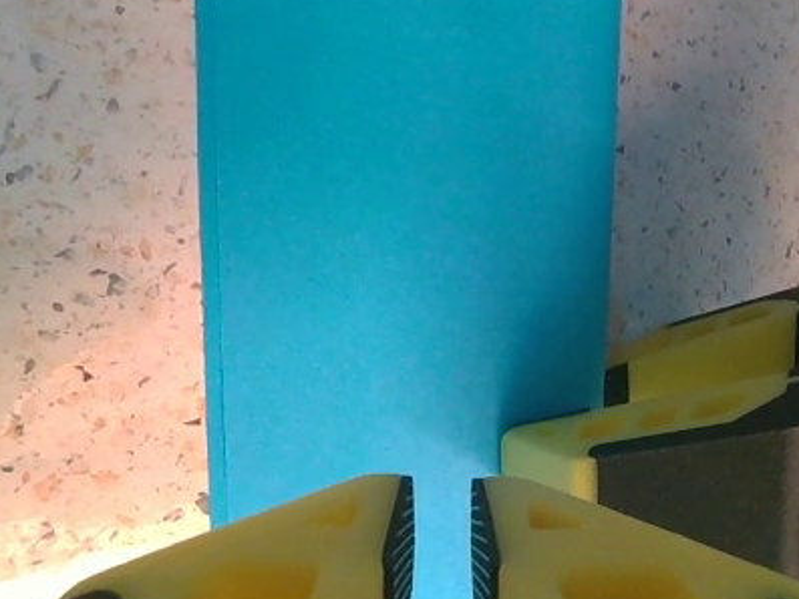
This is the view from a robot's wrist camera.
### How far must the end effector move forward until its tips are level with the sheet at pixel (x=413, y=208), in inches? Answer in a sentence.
Along the gripper's pointing direction, the sheet at pixel (x=413, y=208) lies ahead of the fingertips by 2.9 in.

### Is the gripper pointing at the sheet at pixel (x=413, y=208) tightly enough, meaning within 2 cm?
yes

